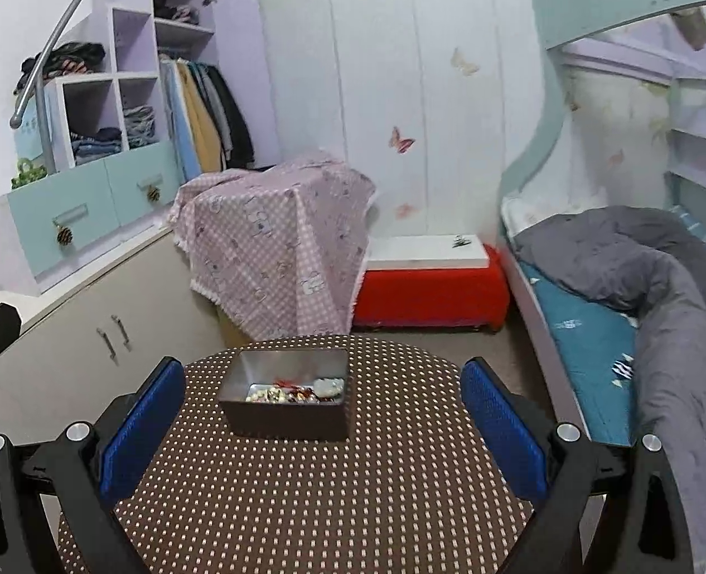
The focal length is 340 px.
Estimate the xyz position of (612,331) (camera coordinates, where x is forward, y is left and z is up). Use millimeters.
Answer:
(834, -801, -151)

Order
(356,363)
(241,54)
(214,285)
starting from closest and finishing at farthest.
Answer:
1. (356,363)
2. (214,285)
3. (241,54)

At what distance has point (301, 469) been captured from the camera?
33.3 cm

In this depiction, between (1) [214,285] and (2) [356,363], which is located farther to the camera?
(1) [214,285]

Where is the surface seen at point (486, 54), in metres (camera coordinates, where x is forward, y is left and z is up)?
(1.249, -0.652, 1.055)

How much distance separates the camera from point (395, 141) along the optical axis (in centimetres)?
153.9

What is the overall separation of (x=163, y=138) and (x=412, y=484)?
1.357 meters

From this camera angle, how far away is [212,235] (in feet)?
3.660

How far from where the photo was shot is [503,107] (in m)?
1.359

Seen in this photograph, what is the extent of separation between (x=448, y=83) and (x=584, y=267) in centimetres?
100.5

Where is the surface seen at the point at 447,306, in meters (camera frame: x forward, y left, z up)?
(1.520, -0.427, -0.092)

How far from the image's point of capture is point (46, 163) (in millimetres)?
630

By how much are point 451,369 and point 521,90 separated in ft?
4.893

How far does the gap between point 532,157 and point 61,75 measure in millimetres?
1941

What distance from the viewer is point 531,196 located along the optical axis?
1.515 metres

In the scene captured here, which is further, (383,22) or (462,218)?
(462,218)

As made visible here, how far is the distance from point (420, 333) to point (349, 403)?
1299 millimetres

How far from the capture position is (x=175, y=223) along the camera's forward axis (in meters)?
1.055

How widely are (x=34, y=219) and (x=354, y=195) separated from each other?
1.201 meters

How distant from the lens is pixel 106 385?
2.472 ft

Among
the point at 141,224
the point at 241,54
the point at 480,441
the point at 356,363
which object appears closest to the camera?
the point at 480,441

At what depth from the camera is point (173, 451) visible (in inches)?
13.65

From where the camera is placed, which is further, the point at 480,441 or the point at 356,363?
the point at 356,363
